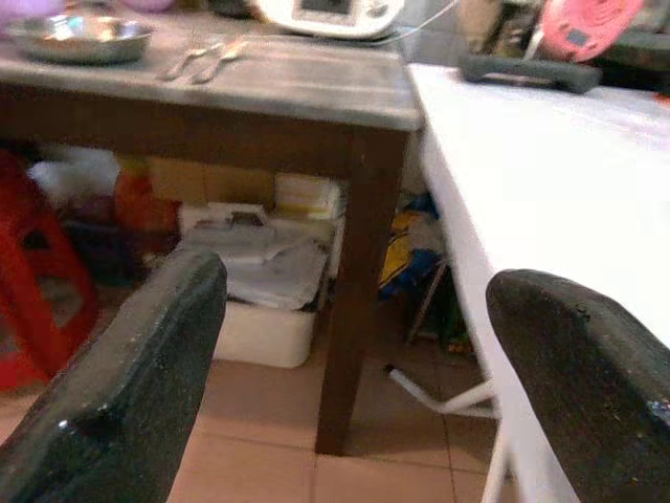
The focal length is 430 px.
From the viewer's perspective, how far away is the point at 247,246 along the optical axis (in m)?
0.987

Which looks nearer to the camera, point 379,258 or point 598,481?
point 598,481

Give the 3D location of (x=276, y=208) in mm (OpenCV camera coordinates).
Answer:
(-161, -116, 1116)

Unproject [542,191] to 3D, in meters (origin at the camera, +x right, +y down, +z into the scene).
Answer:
(0.150, -0.045, 0.313)

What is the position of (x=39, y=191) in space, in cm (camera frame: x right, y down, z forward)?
(-62.0, -12.7, 88.0)

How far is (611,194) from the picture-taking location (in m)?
0.324

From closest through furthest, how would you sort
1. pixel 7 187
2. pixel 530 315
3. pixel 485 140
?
pixel 530 315, pixel 485 140, pixel 7 187

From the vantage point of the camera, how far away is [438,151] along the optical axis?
0.378 m

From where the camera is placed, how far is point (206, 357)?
0.088 meters

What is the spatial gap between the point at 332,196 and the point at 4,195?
68.7 centimetres

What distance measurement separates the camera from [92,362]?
0.061 meters

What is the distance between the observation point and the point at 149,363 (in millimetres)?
62

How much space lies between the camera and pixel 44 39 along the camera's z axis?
1.449ft

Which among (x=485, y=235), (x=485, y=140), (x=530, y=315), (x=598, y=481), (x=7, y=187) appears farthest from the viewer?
(x=7, y=187)

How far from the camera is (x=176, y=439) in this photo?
7.4 centimetres

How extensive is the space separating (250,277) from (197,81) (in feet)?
1.769

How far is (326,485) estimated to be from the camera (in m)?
0.844

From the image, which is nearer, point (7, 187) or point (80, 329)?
point (7, 187)

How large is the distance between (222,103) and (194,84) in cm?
3.8

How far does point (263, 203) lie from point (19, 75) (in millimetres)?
663

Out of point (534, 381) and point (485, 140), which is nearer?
point (534, 381)

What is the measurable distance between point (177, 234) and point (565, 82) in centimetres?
97.1
